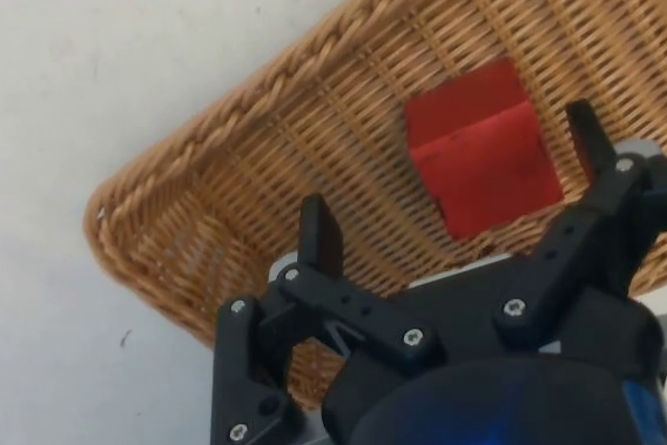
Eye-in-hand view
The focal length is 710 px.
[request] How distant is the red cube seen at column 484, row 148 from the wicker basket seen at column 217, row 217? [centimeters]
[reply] About 14.7 cm, straight-line.
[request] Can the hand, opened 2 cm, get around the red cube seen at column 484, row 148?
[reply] No
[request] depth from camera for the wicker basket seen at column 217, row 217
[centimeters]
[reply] The depth is 36.2 cm.
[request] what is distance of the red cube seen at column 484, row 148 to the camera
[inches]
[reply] Looks like 11.1 in.
